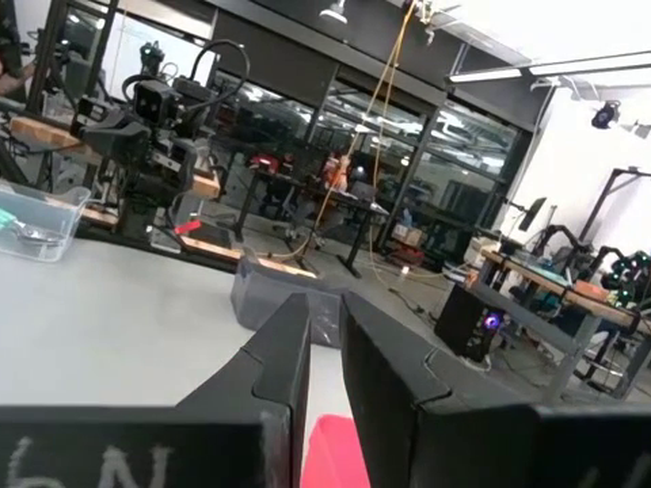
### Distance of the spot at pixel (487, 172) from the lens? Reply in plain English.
The distance from the camera to the spot at pixel (487, 172) is 218.3 in.

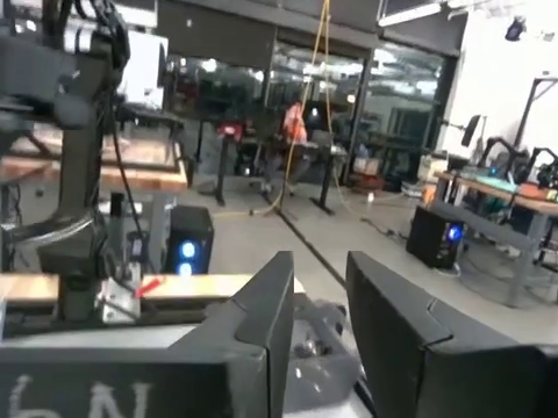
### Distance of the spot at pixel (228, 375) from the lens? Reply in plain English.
The distance from the camera to the spot at pixel (228, 375) is 1.3 in.

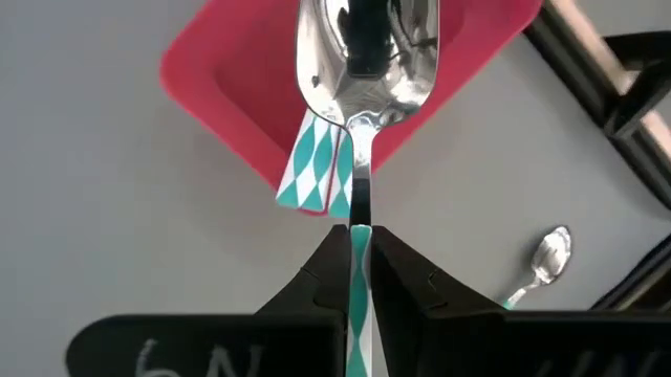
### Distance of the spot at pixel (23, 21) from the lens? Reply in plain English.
The distance from the camera to the spot at pixel (23, 21) is 8.9 in.

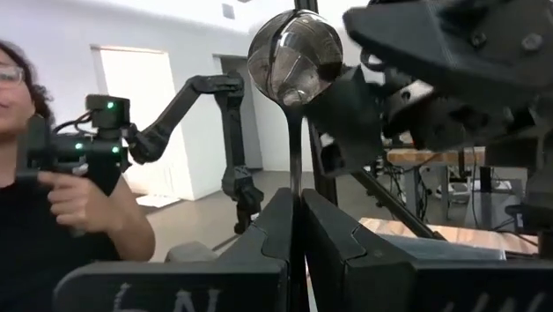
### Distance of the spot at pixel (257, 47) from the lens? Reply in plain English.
The distance from the camera to the spot at pixel (257, 47) is 4.3 in.

